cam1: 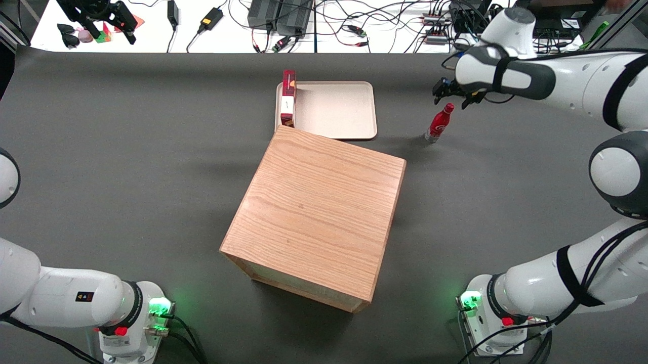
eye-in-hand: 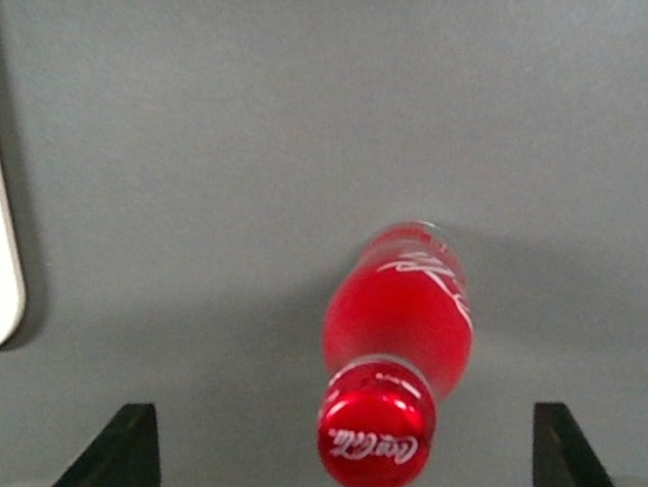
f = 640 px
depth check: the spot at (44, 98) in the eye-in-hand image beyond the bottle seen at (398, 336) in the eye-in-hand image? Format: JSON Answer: {"value": true}
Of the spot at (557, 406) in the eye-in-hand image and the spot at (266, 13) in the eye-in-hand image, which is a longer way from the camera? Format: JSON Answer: {"value": "spot at (266, 13) in the eye-in-hand image"}
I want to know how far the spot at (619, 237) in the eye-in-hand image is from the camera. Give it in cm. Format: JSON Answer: {"value_cm": 29.3}
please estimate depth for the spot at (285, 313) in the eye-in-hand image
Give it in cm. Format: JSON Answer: {"value_cm": 32.6}
